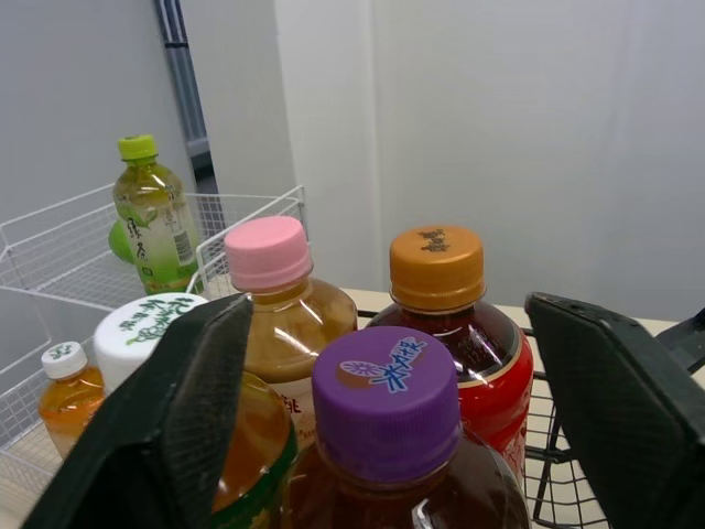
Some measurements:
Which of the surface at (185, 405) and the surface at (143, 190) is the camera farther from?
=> Of the surface at (185, 405) and the surface at (143, 190), the more remote from the camera is the surface at (143, 190).
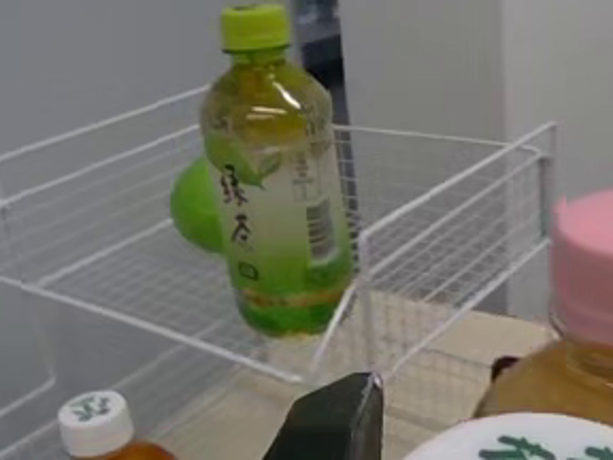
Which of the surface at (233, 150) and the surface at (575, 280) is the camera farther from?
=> Of the surface at (233, 150) and the surface at (575, 280), the more remote from the camera is the surface at (233, 150).
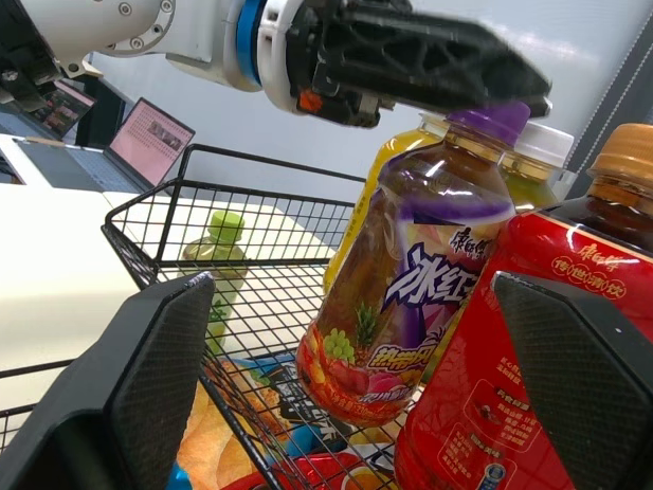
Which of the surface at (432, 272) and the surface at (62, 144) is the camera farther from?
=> Of the surface at (432, 272) and the surface at (62, 144), the more remote from the camera is the surface at (62, 144).
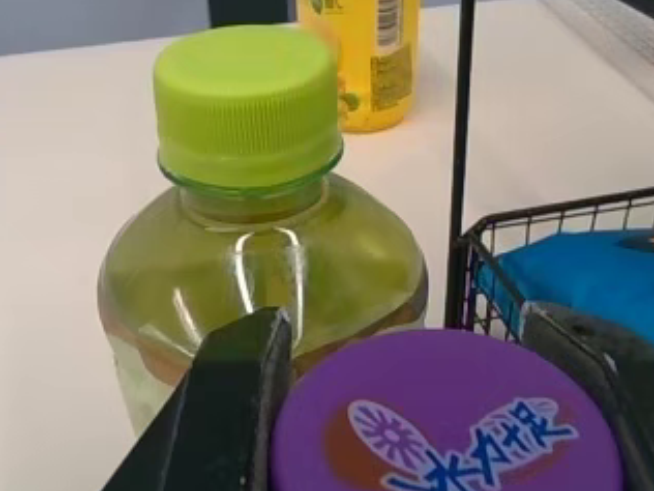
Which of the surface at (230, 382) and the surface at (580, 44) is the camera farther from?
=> Of the surface at (230, 382) and the surface at (580, 44), the more remote from the camera is the surface at (580, 44).
